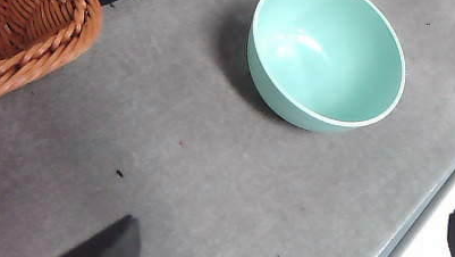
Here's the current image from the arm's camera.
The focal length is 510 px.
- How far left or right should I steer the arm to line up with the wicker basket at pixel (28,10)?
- 15.8 cm left, more or less.
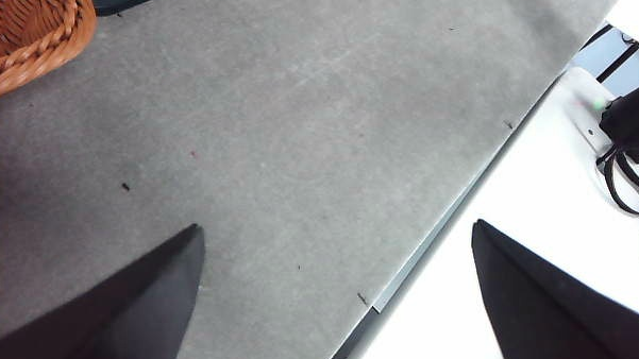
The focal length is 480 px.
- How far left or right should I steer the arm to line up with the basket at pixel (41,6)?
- 16.0 cm left, more or less.
